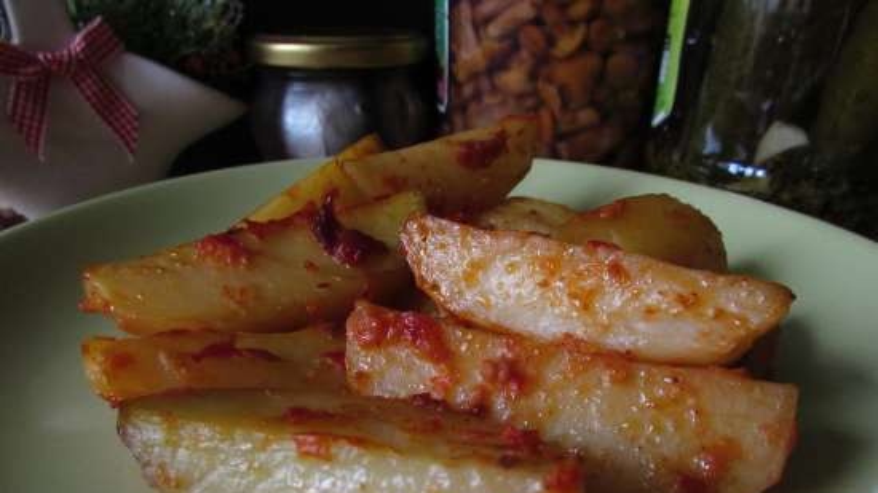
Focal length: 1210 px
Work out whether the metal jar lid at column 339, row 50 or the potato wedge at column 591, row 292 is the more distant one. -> metal jar lid
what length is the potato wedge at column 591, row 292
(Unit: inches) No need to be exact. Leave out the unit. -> 3
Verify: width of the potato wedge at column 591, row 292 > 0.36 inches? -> Yes.
